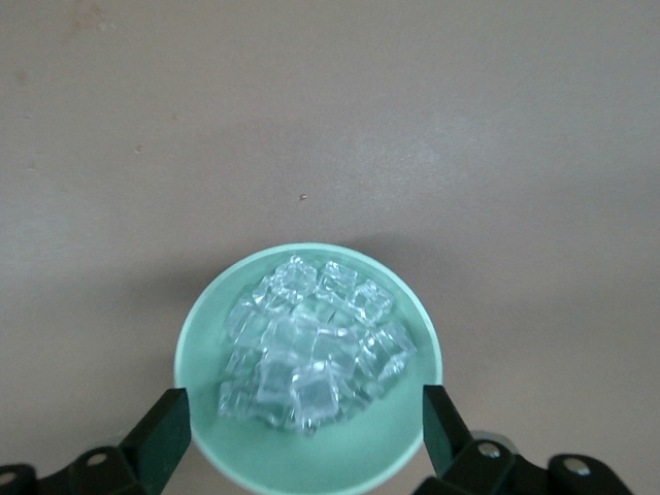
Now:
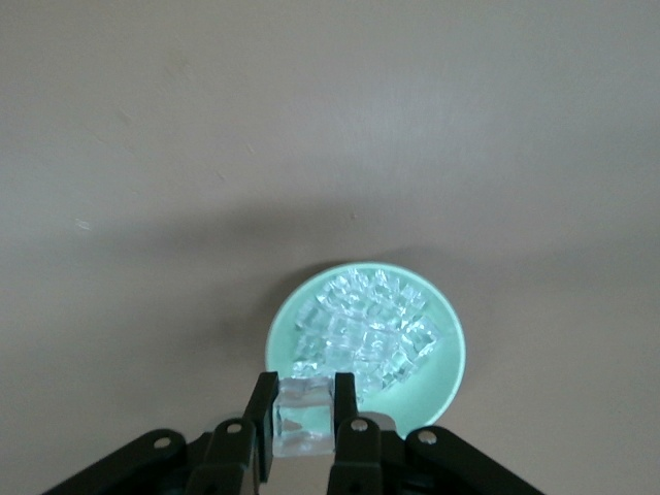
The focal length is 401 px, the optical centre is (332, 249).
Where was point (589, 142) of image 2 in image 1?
[594, 105]
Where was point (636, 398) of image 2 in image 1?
out of view
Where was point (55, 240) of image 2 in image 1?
out of view
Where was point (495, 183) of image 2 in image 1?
[479, 154]
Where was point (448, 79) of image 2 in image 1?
[416, 28]
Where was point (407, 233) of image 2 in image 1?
[371, 218]
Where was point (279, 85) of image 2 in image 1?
[212, 34]
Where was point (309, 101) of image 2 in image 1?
[248, 54]
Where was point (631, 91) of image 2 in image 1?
[644, 41]
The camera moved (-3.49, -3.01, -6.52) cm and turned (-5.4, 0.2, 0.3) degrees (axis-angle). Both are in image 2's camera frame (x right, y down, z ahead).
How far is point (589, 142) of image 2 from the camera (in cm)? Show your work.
Same point in image 1: (594, 105)
Lens distortion: small
With the camera's turn undone = (594, 105) rotated by (5.4, -0.2, -0.3) degrees = (602, 60)
Shift in y = 60 - 142 = -82 px
Pixels from centre = 60 - 249 = -189 px
Depth = (focal length * move down - pixels from centre * move ahead) / shift = (401 * (-3.01) - (-189) * (-6.52)) / (-82) = (-1207.01 - 1232.28) / (-82) = -2439.29 / (-82) = 29.7 cm
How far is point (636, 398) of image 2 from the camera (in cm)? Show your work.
Same point in image 1: out of view, so can't triangulate
Estimated depth ~ 33.0 cm
